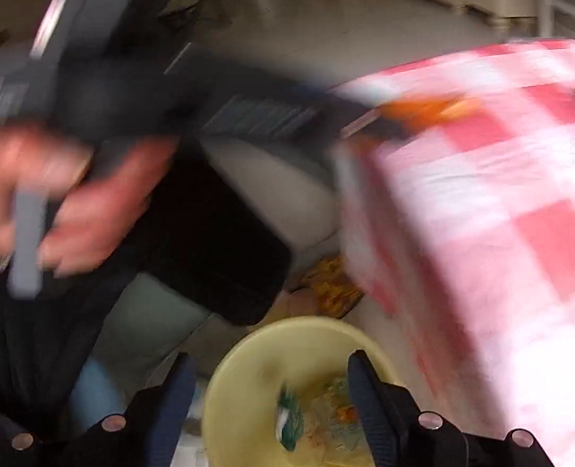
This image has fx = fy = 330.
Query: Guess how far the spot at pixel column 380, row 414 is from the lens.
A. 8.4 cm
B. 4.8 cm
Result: A
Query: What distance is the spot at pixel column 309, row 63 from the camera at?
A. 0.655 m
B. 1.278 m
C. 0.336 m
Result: B
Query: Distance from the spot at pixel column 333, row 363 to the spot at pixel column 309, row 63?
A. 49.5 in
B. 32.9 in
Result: A
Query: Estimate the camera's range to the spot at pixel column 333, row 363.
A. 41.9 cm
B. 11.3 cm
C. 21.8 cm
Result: A
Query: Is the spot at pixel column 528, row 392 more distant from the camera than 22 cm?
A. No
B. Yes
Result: A
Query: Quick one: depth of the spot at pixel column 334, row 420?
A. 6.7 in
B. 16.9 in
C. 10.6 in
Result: B
